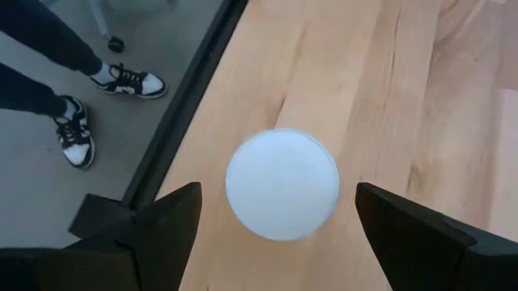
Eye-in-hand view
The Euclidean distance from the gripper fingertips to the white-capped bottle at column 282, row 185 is 0.008 meters.
